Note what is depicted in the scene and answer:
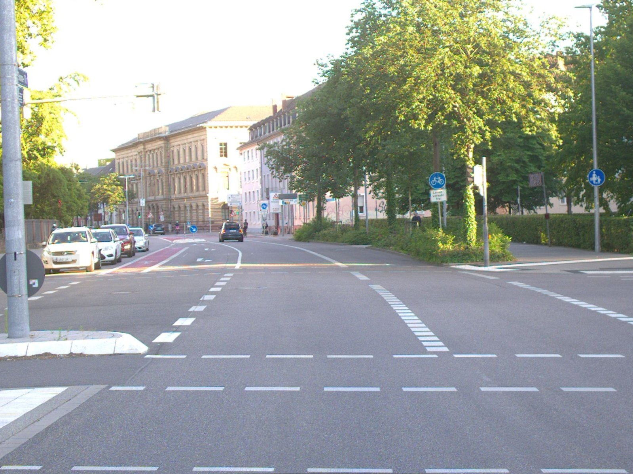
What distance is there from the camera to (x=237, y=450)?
8.97 m

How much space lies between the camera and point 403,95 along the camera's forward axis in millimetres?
48904

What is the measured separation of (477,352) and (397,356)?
934 millimetres

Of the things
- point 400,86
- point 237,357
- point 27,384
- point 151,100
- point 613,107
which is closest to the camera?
point 27,384

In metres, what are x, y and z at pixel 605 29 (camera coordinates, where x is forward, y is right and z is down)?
(47.10, 10.06, -7.20)

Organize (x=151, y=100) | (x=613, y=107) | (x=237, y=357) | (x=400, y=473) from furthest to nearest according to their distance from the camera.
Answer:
(x=613, y=107), (x=151, y=100), (x=237, y=357), (x=400, y=473)

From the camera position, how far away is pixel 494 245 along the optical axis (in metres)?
44.0

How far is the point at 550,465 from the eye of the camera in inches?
332

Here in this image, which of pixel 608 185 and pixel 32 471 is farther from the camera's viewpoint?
pixel 608 185

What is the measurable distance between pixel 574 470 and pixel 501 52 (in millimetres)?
36156

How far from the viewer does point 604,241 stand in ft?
163

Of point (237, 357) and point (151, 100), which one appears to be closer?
point (237, 357)

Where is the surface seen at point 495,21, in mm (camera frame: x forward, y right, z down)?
(40817, 5384, -6471)

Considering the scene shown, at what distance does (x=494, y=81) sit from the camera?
4307 centimetres

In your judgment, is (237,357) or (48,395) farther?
(237,357)

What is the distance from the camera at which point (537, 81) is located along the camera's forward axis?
4367 cm

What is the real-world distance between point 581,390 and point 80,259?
124 feet

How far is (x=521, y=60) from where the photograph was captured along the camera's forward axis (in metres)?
41.7

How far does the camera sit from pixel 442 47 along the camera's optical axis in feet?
144

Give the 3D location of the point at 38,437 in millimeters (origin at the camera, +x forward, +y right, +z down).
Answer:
(9532, -1952, 1395)

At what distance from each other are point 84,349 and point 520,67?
2763 cm

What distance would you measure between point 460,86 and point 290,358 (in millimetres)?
29278

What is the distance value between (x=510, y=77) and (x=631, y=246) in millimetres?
8598
